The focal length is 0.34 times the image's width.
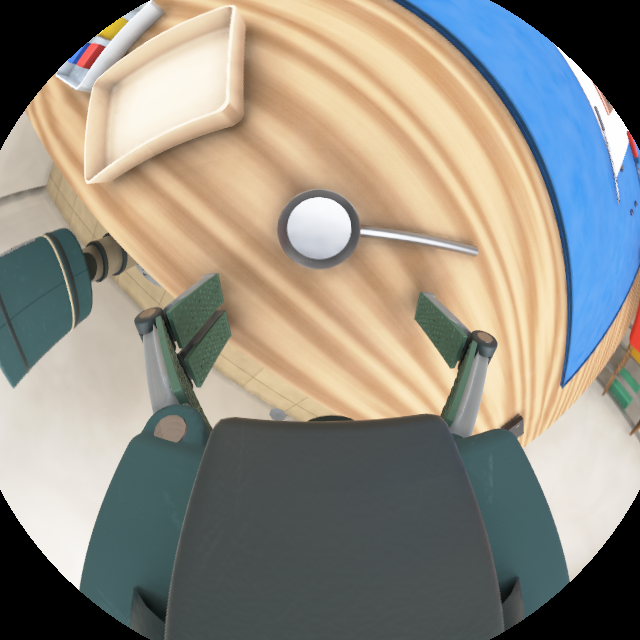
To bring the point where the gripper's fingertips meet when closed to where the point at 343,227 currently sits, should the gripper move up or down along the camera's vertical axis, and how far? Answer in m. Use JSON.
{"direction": "up", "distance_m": 0.053}

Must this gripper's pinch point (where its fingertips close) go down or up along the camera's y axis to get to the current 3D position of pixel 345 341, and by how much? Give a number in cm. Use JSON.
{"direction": "down", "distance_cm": 3.3}

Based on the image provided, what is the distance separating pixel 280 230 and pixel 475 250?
163mm

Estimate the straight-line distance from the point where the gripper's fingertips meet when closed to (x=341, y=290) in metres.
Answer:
0.022

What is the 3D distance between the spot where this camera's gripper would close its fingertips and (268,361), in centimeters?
9.0

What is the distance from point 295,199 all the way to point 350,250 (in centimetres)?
5.1

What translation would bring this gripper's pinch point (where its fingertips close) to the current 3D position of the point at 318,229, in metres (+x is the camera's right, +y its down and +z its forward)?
(-0.002, -0.051, -0.031)

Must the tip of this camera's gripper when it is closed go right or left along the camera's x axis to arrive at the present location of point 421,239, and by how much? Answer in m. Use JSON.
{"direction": "right", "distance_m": 0.078}

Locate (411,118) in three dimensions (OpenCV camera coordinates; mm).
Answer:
(71, -156, 107)

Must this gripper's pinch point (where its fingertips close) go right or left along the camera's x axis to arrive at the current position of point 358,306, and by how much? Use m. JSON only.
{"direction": "right", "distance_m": 0.033}

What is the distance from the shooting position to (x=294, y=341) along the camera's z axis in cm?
20.8

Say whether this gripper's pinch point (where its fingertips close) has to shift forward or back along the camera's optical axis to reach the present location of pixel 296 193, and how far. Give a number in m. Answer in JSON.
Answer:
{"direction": "back", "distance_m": 0.033}

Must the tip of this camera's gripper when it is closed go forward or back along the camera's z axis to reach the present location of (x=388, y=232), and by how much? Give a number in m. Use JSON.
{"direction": "back", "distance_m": 0.028}

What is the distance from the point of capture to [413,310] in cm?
19.1

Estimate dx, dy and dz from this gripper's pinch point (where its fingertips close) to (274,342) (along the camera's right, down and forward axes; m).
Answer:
(-0.045, 0.034, 0.033)

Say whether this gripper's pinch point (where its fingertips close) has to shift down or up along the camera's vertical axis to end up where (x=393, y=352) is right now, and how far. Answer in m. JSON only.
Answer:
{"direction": "down", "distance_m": 0.046}

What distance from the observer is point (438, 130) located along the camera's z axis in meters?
0.109

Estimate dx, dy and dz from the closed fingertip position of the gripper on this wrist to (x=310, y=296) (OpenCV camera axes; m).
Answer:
(-0.009, -0.008, 0.009)

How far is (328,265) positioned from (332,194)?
0.163 ft

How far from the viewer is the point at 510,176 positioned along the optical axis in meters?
0.118
